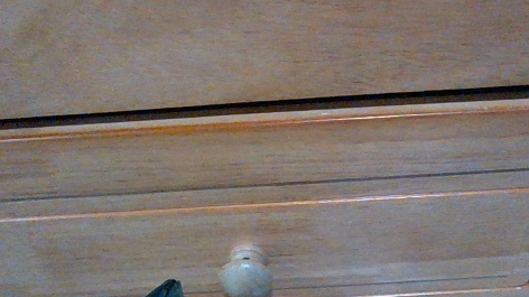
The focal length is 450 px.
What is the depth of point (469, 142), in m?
0.170
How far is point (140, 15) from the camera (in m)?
0.139
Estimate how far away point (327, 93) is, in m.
0.158
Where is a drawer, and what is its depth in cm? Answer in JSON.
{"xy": [410, 234], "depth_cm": 20.0}
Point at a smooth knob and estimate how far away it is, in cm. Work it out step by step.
Pixel: (244, 279)
Endpoints: (219, 273), (270, 273)
Span in the image = 270 − 219 = 51 px
Physical span ≈ 2.3 cm
Distance = focal length × physical span ÷ span in the image = 450 × 2.3 ÷ 51 = 20.3 cm
